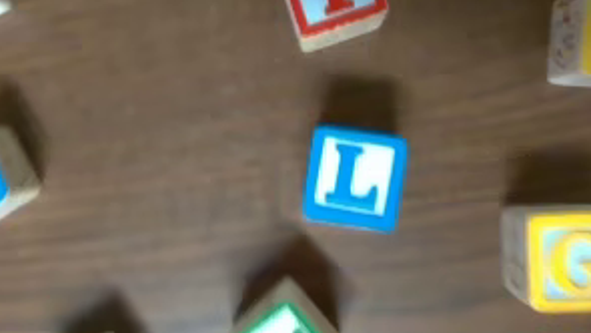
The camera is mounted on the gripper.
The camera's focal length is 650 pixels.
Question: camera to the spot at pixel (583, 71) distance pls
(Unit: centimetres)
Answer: 21.3

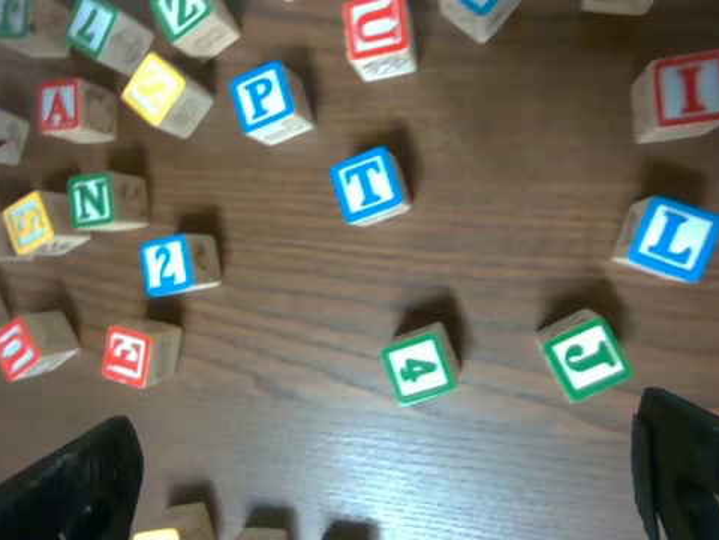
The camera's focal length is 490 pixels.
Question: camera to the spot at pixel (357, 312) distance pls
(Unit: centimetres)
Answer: 27.2

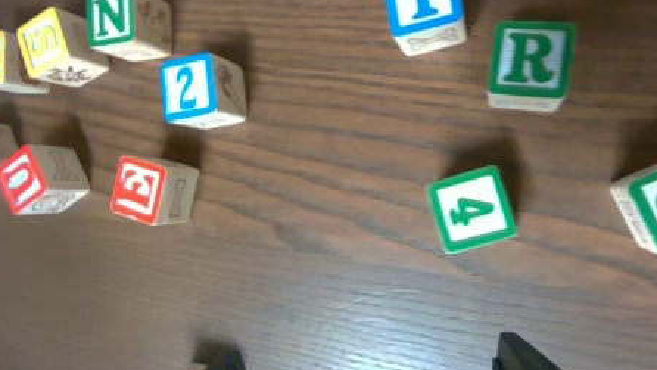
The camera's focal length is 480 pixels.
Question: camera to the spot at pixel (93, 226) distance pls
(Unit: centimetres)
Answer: 29.9

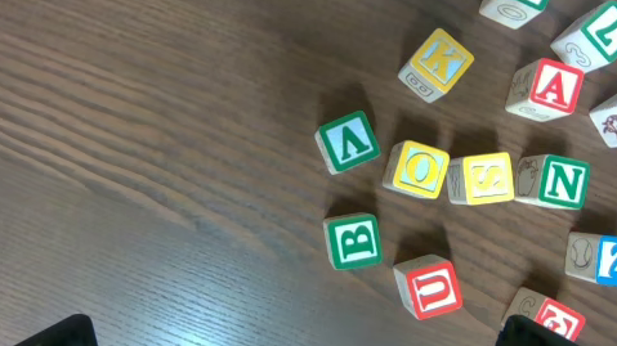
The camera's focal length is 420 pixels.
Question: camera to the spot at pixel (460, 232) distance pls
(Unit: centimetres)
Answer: 28.9

